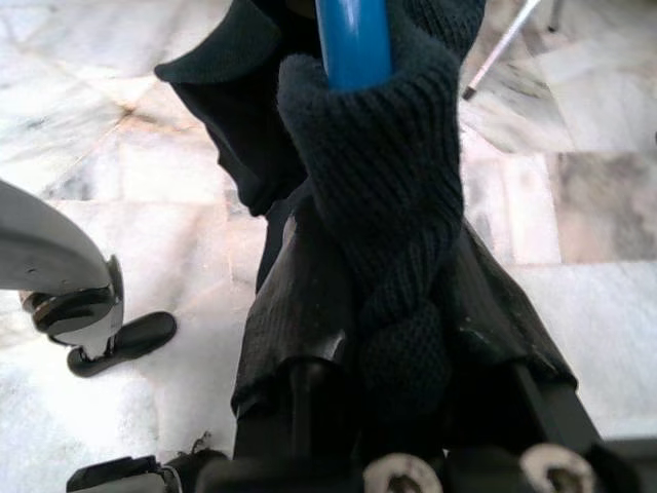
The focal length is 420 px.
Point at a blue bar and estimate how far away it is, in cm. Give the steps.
Location: (354, 33)
Opposite edges: (322, 46), (389, 39)
Size in pixels = √((389 − 322)² + (46 − 39)²) = 67 px
Physical size ≈ 1.0 cm
Distance from the camera = focal length × physical size ÷ size in pixels = 420 × 1.0 ÷ 67 = 6.3 cm
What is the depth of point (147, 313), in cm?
79.0
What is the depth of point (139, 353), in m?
0.745
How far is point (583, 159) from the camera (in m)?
1.033
